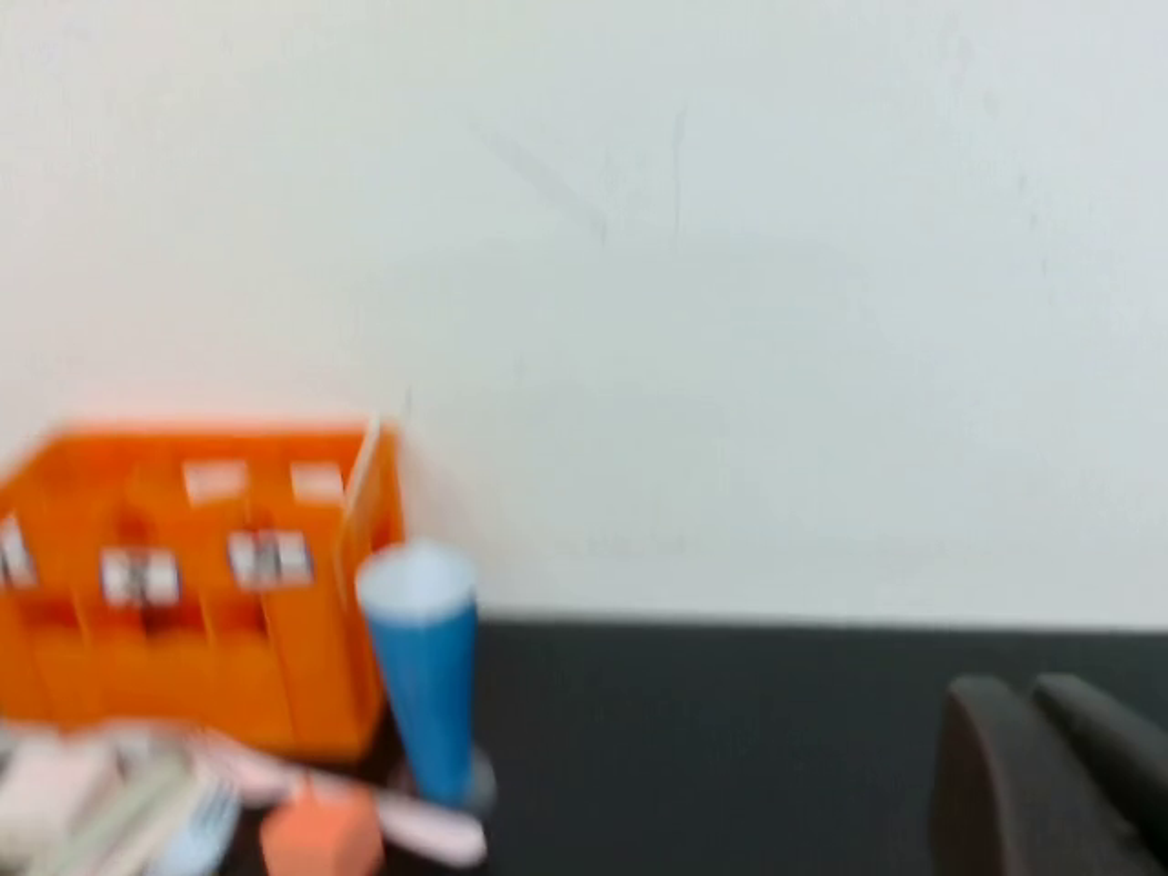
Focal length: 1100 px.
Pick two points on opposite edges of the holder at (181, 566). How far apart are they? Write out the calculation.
Real size ≈ 17.7 cm
Edges: (202, 429), (202, 727)
Size in the image = 727 − 429 = 298 px
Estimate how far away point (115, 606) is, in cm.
55.8
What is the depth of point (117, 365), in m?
0.654
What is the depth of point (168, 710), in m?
0.584
